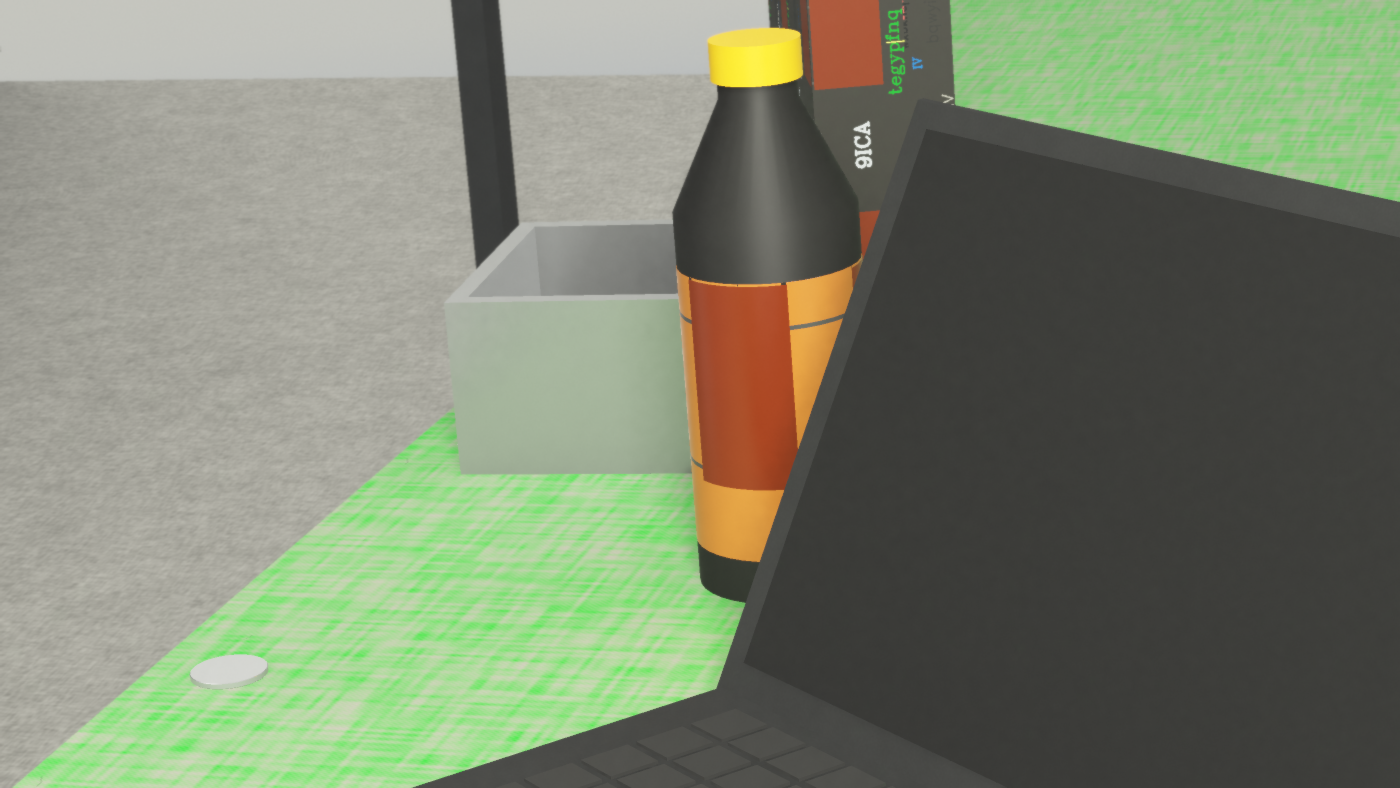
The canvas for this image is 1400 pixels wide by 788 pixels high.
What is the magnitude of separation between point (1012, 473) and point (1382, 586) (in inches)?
5.51

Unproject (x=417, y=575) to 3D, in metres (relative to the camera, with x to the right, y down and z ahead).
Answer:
(-0.097, 0.063, 1.151)

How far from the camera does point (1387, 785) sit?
0.796 m

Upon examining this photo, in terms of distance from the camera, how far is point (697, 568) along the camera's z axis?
1.137 m

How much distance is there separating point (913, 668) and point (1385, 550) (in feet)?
0.547

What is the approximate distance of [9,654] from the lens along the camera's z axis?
342.1 centimetres

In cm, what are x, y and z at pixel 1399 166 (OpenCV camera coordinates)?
(33.6, -10.9, 160.4)

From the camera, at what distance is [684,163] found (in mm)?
5317

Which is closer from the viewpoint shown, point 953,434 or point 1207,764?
point 1207,764

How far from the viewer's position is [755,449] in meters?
1.083

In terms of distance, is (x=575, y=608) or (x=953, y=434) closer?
(x=953, y=434)

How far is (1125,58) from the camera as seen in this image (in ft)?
6.199

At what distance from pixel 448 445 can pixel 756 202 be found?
268 mm

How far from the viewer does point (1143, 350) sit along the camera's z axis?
89.8cm

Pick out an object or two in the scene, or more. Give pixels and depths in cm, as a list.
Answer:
- coin [229, 671]: 107.1 cm

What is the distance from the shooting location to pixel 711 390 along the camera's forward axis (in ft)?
3.561

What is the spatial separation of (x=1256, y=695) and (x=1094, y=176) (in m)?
0.168

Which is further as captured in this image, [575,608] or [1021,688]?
[575,608]
